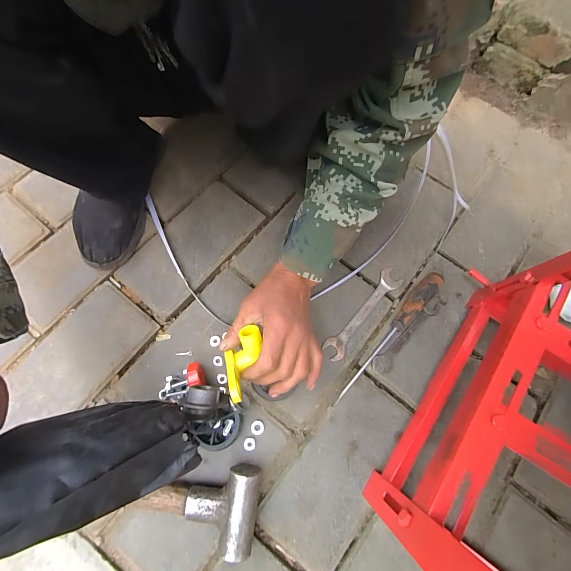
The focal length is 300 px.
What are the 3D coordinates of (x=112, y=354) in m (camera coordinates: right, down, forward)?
(-0.253, 0.100, 0.441)

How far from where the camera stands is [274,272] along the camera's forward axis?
0.381 metres

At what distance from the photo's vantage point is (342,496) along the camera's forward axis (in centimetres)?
39.5

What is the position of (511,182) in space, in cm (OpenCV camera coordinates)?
(44.1, -20.1, 58.8)

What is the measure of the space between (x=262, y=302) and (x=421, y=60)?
0.268m

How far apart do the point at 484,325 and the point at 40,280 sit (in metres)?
0.693

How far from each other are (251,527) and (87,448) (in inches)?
8.89

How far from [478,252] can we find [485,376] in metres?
0.277

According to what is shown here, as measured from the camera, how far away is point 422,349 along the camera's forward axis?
1.506 ft

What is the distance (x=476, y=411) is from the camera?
1.006 ft

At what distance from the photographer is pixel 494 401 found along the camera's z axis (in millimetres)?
306

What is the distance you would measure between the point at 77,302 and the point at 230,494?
0.355 m

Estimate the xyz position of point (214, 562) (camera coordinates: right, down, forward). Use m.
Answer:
(-0.088, 0.343, 0.373)

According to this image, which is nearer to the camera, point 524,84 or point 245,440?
point 245,440

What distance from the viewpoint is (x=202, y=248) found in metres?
0.494

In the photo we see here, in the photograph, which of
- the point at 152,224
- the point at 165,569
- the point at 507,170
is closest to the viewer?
the point at 165,569

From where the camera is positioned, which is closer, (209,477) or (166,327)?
(209,477)

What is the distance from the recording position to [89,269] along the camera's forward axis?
0.475m

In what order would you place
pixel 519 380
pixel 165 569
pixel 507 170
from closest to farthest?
pixel 519 380 → pixel 165 569 → pixel 507 170

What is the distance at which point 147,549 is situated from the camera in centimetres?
37.1

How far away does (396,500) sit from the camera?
32.5 cm

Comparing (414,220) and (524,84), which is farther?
(524,84)

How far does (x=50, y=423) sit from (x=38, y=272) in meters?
0.314
